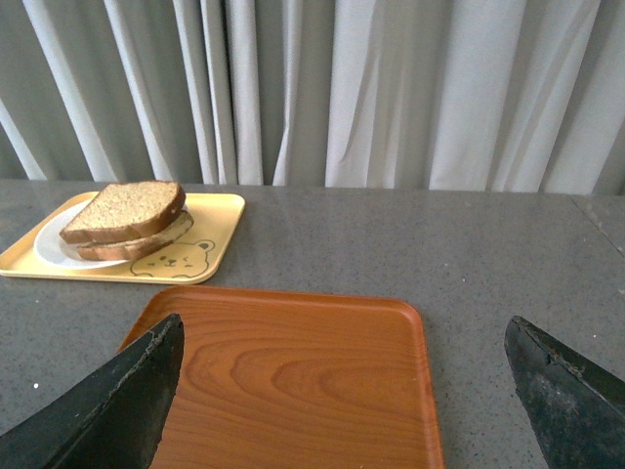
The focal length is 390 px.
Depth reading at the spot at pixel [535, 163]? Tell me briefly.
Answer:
Maybe 61.5 cm.
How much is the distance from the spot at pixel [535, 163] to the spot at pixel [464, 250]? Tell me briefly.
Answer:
~21.5 cm
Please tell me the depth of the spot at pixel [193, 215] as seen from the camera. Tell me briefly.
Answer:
It's about 62.3 cm away.
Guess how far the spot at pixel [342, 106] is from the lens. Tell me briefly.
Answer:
Estimated at 60.4 cm.
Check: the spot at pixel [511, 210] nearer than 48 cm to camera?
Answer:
No
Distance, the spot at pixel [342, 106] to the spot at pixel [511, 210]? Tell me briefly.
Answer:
I get 31.9 cm.
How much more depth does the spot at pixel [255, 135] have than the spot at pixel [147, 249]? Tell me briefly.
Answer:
Around 15.3 cm deeper.
